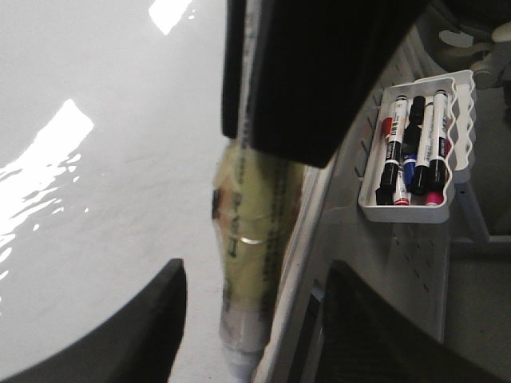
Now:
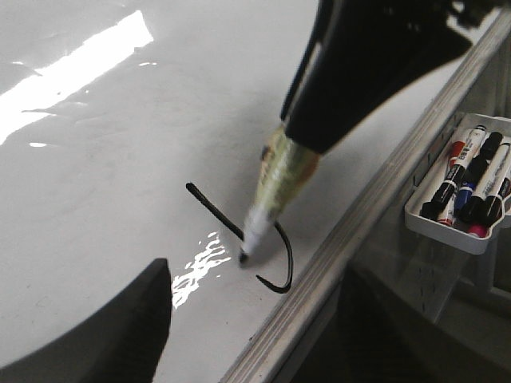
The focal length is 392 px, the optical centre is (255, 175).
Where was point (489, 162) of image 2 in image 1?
[421, 127]
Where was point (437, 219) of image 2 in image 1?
[393, 201]
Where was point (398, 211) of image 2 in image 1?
[355, 208]
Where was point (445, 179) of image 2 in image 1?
[386, 160]
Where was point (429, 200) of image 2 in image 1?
[379, 186]
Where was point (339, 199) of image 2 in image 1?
hidden
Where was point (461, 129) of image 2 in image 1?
[385, 105]
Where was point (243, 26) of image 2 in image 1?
[107, 97]
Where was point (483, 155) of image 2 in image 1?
[413, 122]
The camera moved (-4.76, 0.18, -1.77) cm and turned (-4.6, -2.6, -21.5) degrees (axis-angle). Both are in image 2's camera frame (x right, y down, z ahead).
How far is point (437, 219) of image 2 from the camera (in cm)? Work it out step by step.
Match in image 1: (393, 201)
Lens distortion: small
Without the rotation = (393, 201) rotated by (4.6, 2.6, 21.5) degrees = (398, 223)
Disparity in x = 398 - 437 = -39 px
Pixels from centre = 398 - 255 = 143 px
Depth = (focal length · move right - pixels from centre · move ahead) / disparity = (392 · (-4.76) - 143 · (-1.77)) / (-39) = (-1865.92 - (-253.11)) / (-39) = -1612.81 / (-39) = 41.4 cm
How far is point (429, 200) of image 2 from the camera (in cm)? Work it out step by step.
Match in image 1: (379, 186)
Lens distortion: small
Without the rotation = (379, 186) rotated by (4.6, 2.6, 21.5) degrees = (391, 204)
Disparity in x = 391 - 429 = -38 px
Pixels from centre = 391 - 255 = 136 px
Depth = (focal length · move right - pixels from centre · move ahead) / disparity = (392 · (-4.76) - 136 · (-1.77)) / (-38) = (-1865.92 - (-240.72)) / (-38) = -1625.2 / (-38) = 42.8 cm
